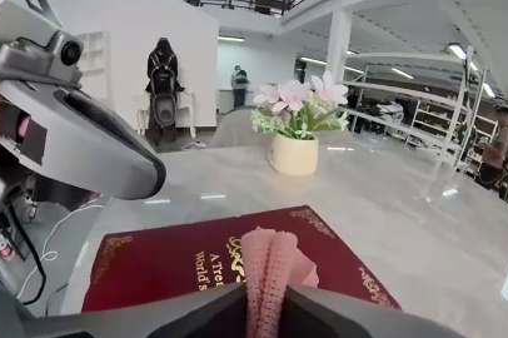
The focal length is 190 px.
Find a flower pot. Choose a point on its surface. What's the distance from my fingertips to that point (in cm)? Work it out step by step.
Where the fingertips would meet: pixel (253, 276), depth ≈ 10.7 cm
Flower pot: pixel (290, 155), depth ≈ 38.0 cm
Ahead = object depth − fingertip depth = 38.0 − 10.7 = 27.3 cm
Right of the fingertips ≈ 5.9 cm
Down from the fingertips ≈ -11.9 cm
Straight-line distance = √(ahead² + right² + down²) = √(27.3² + 5.9² + (-11.9)²) = 30.4 cm
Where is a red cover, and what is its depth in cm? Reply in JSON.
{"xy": [140, 267], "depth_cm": 12.6}
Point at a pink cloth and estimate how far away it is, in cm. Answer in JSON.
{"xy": [274, 262], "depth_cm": 9.0}
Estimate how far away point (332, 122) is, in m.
0.328
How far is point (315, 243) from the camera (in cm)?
16.9
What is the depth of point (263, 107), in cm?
39.2
